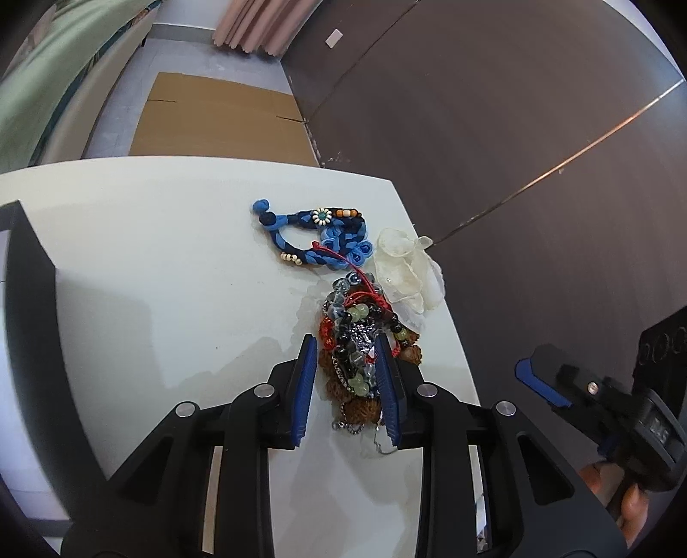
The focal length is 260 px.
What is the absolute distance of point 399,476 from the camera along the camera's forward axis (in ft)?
0.49

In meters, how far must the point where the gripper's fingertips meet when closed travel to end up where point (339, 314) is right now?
0.02

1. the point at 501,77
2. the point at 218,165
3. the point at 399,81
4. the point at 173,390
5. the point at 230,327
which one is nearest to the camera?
the point at 173,390

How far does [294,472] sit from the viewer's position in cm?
11.5

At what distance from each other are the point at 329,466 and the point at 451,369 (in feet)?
0.48

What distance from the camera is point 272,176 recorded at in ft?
0.62

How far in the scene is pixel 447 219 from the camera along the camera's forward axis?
0.60 meters

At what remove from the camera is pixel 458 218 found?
22.86 inches

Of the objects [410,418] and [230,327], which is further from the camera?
[230,327]

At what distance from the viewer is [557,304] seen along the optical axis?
16.35 inches

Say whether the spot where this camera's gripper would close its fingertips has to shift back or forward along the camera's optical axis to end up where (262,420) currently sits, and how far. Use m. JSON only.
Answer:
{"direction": "back", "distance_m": 0.063}

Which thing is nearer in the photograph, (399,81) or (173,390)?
(173,390)

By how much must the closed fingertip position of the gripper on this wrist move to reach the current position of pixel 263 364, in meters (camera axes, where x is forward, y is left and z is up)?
(0.004, 0.044, -0.014)

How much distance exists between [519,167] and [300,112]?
971 millimetres

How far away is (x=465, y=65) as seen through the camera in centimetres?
47.8

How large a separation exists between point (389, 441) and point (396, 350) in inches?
2.69

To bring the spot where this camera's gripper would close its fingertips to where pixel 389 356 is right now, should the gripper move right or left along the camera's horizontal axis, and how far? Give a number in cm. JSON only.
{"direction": "right", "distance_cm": 1.9}

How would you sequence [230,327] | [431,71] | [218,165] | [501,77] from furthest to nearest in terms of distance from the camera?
[431,71] > [501,77] > [218,165] > [230,327]

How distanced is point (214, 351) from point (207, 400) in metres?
0.03

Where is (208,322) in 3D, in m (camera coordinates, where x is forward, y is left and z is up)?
(0.125, 0.071, -0.025)

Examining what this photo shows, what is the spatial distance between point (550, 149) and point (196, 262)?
2.087 ft

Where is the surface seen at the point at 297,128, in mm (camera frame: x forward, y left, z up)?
(976, 192, 617)

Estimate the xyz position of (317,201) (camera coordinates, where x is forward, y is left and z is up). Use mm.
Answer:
(207, 21, 59)

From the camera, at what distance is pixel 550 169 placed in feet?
1.30

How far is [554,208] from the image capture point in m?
0.40

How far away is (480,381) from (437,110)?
71.1 centimetres

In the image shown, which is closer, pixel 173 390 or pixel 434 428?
pixel 434 428
